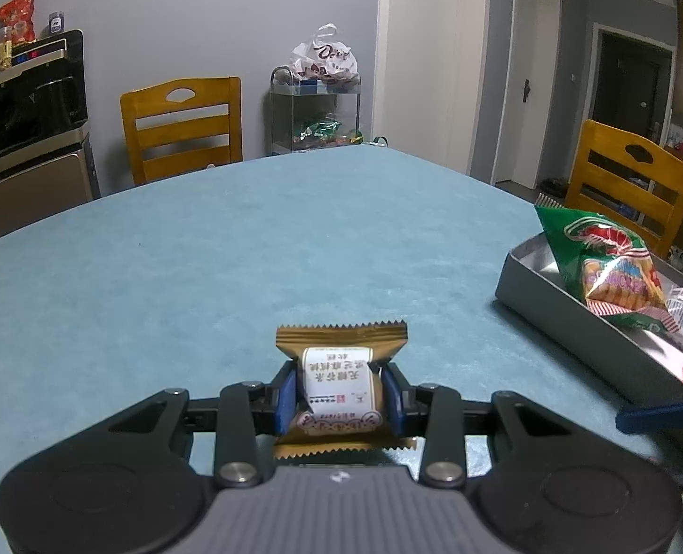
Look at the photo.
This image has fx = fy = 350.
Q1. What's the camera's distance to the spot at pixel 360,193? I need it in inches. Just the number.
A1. 16.3

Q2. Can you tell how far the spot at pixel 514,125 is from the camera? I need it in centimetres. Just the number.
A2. 267.5

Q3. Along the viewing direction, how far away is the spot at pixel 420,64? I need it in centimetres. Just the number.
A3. 175.8

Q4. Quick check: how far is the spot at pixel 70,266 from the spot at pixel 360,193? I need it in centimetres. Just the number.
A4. 33.5

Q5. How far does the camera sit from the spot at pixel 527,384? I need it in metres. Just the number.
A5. 0.179

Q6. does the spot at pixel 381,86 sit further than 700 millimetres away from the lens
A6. Yes

